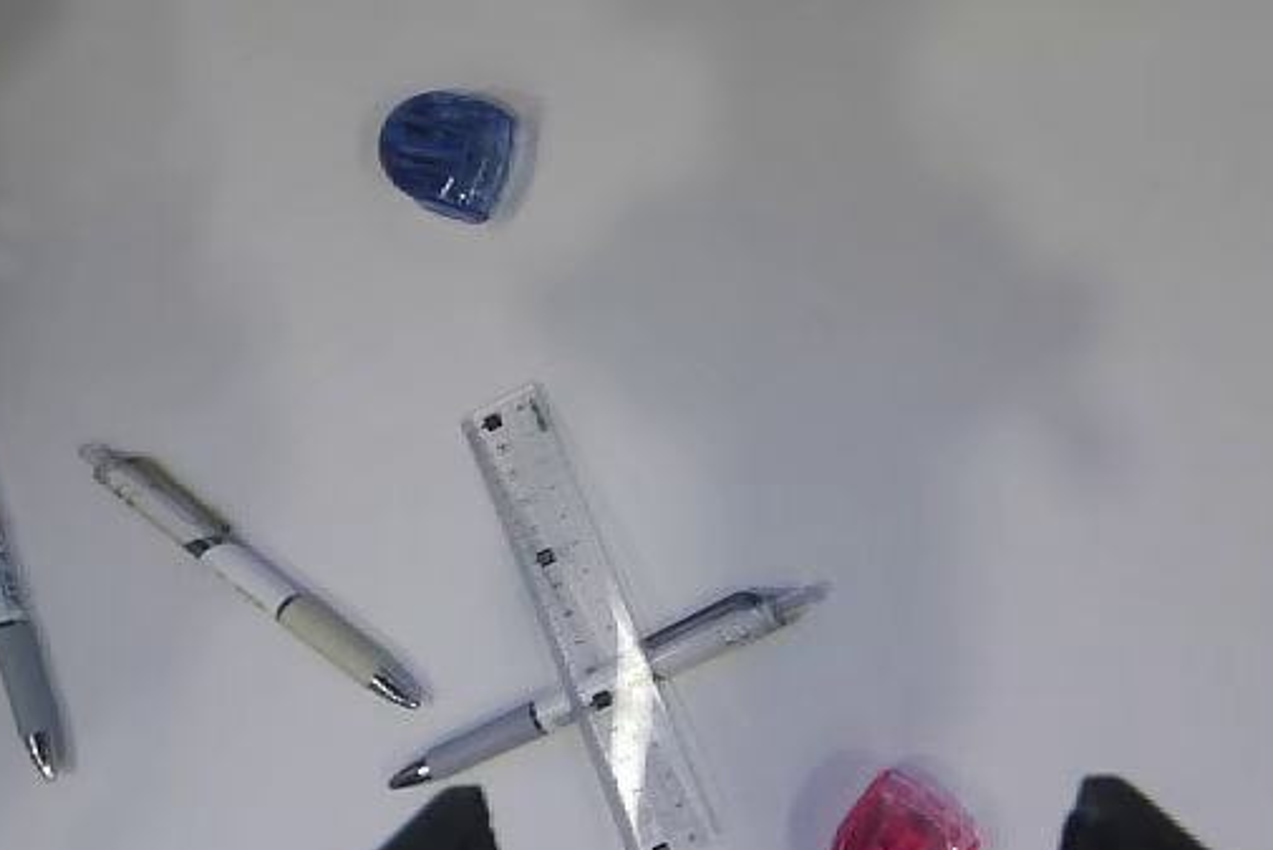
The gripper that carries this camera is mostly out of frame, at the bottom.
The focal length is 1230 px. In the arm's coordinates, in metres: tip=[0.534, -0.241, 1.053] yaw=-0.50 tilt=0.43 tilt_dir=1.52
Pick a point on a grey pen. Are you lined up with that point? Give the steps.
Grey pen: at (507, 732)
Going straight down, the gripper lands at: (923, 606)
Gap right in the picture ≈ -0.131 m
Gap up in the picture ≈ -0.041 m
Picture right, in the arm's axes = (cos(yaw), sin(yaw)) = (cos(-0.50), sin(-0.50)) = (0.878, -0.479)
Picture up, in the arm's axes = (-sin(yaw), cos(yaw)) = (0.479, 0.878)
Move = gap right × picture right + gap up × picture up = -0.131 × (0.878, -0.479) + (-0.041) × (0.479, 0.878) = (-0.135, 0.027) m
Goal = tip + move = (0.534, -0.241) + (-0.135, 0.027) = (0.399, -0.214) m
Length of the move = √((-0.135)² + 0.027²) = 0.138 m
Lined up (within 0.02 m)? 0.138 ≥ 0.02, so no
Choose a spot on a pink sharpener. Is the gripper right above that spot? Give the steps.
Pink sharpener: at (903, 846)
Going straight down, the gripper lands at: (923, 606)
Gap right in the picture ≈ -0.005 m
Gap up in the picture ≈ -0.069 m
Picture right, in the arm's axes = (cos(yaw), sin(yaw)) = (cos(-0.50), sin(-0.50)) = (0.878, -0.479)
Picture up, in the arm's axes = (-sin(yaw), cos(yaw)) = (0.479, 0.878)
Move = gap right × picture right + gap up × picture up = -0.005 × (0.878, -0.479) + (-0.069) × (0.479, 0.878) = (-0.037, -0.058) m
Goal = tip + move = (0.534, -0.241) + (-0.037, -0.058) = (0.497, -0.299) m
Length of the move = √((-0.037)² + (-0.058)²) = 0.069 m
Lined up (within 0.02 m)? 0.069 ≥ 0.02, so no
